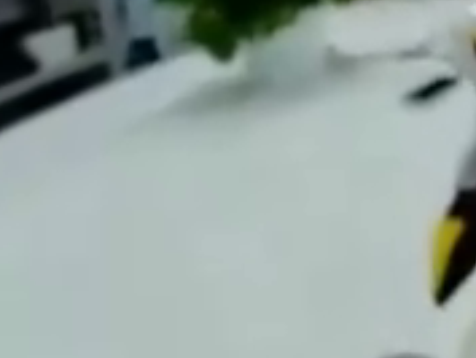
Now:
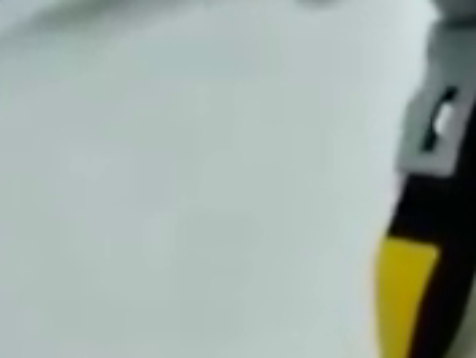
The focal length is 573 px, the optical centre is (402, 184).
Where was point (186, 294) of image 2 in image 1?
[312, 302]
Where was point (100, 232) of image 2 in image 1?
[260, 267]
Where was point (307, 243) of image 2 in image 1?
[385, 279]
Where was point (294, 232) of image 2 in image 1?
[378, 273]
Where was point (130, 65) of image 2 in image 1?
[274, 153]
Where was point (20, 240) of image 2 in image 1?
[205, 269]
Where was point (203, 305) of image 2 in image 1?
[321, 308]
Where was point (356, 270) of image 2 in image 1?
[410, 295]
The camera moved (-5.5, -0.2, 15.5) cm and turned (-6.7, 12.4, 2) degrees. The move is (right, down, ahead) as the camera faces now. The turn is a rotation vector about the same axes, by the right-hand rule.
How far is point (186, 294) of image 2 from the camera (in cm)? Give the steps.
Match in image 1: (312, 302)
Lens distortion: too large to triangulate
Depth by eye ≈ 19.9 cm
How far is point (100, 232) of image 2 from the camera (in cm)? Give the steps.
Match in image 1: (260, 267)
Lens distortion: too large to triangulate
Depth by eye ≈ 23.3 cm
